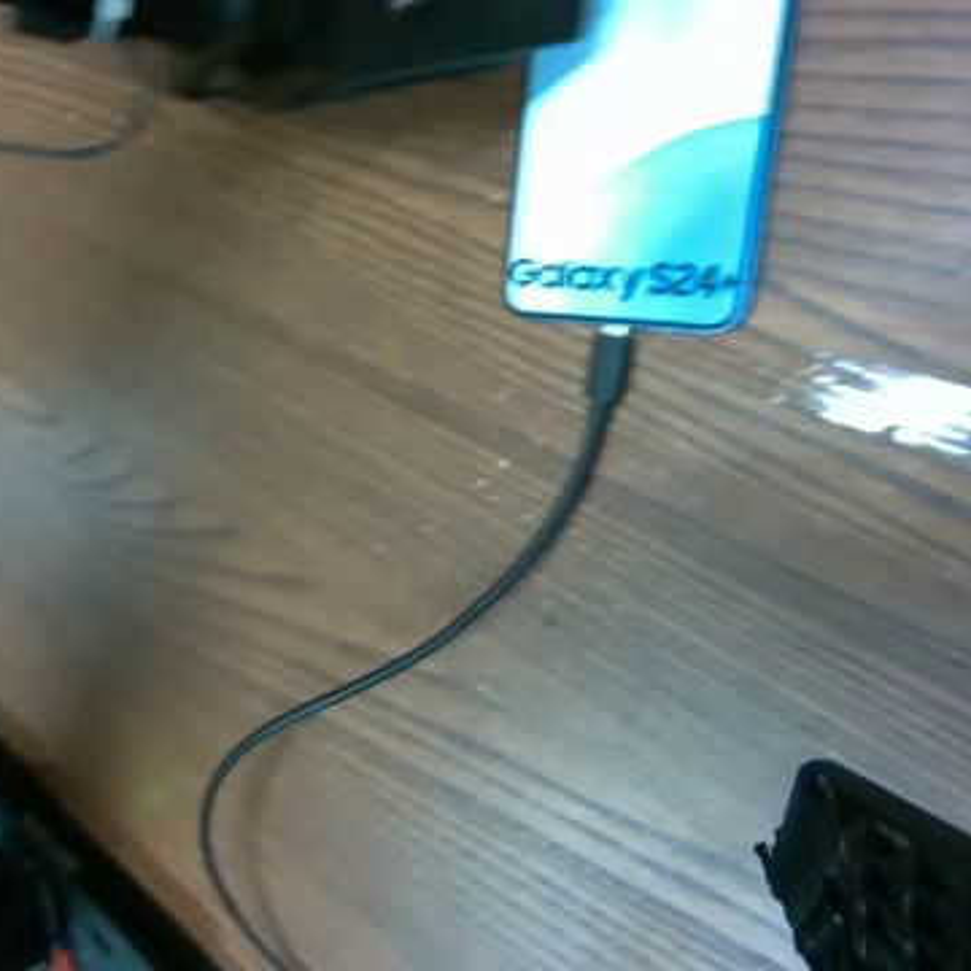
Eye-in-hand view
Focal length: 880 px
How far is the phone located at (654,95) in front of your fingers, counting only the direction they point in centimetres? Round it. Tell me briefly.
Approx. 20 cm.
How far laterally do the gripper fingers have to travel to be aligned with the phone located at (654,95) in centimetres? Round it. Tell me briefly.
Something like 8 cm right.
